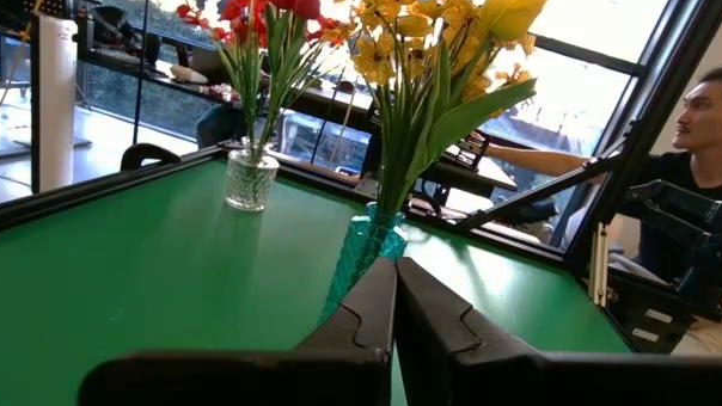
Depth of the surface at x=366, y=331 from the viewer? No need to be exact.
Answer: Roughly 6 centimeters.
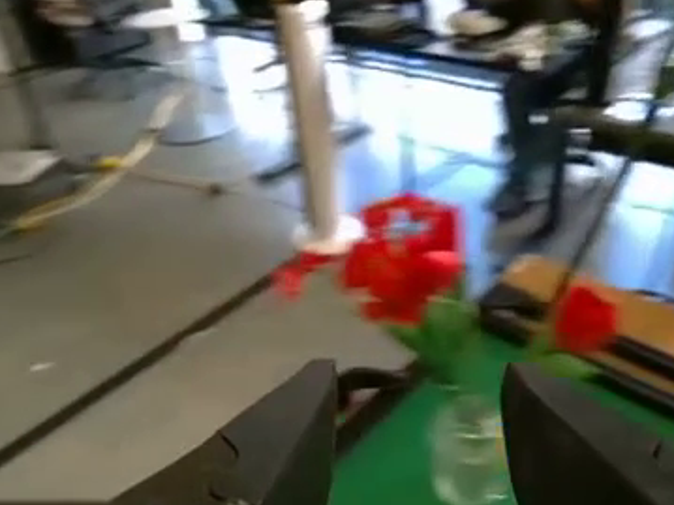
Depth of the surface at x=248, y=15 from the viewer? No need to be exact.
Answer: Roughly 260 centimeters.
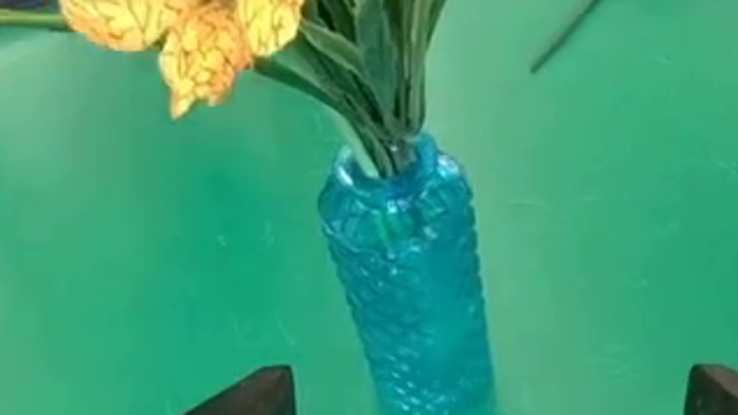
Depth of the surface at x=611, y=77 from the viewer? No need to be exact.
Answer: Roughly 47 centimeters.
